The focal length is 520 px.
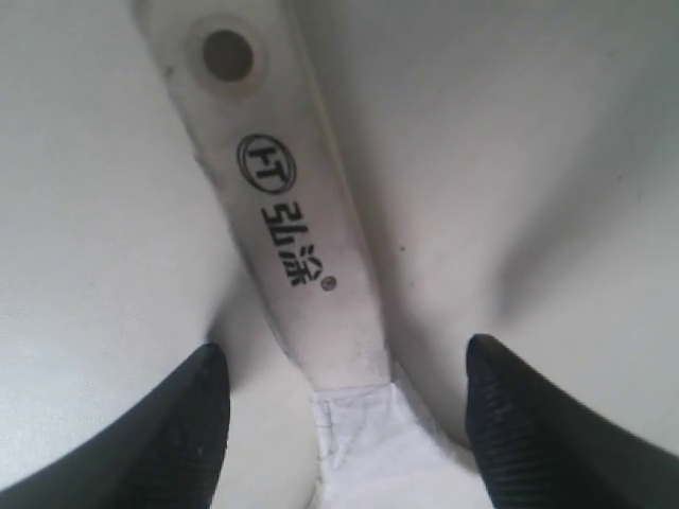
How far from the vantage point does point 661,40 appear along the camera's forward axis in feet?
0.36

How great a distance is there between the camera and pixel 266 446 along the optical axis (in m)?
0.14

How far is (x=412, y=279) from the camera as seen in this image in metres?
0.12

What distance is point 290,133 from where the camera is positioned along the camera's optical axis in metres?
0.10

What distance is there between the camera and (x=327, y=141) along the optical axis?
98 mm

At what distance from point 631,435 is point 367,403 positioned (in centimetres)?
5.7

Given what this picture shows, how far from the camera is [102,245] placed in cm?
11.0

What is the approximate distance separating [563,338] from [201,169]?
0.10 meters

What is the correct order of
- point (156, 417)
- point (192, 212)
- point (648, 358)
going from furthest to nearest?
point (648, 358) > point (192, 212) > point (156, 417)

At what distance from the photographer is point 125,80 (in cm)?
9.9

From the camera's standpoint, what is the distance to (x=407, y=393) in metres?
0.12

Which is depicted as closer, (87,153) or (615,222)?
(87,153)

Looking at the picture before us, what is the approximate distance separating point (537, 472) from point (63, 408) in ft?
0.34

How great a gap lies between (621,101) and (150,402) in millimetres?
112

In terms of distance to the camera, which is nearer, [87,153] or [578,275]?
[87,153]

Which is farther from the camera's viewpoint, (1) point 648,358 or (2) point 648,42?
(1) point 648,358

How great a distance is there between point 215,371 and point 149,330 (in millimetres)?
23

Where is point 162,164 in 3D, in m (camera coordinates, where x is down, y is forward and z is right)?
(-0.014, 0.106, -0.035)

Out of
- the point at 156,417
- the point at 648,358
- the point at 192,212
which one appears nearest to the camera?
the point at 156,417

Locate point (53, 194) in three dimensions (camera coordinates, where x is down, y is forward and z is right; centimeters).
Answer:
(-0.8, 10.5, -5.7)

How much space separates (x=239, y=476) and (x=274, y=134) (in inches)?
3.76

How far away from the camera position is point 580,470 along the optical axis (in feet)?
0.22

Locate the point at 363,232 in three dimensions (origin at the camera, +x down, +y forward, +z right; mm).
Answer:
(0, 117, 6)
